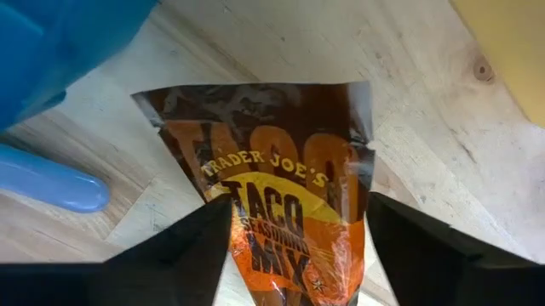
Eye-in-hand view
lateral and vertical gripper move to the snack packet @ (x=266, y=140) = Left: 1.2 centimetres; up: 3.3 centimetres
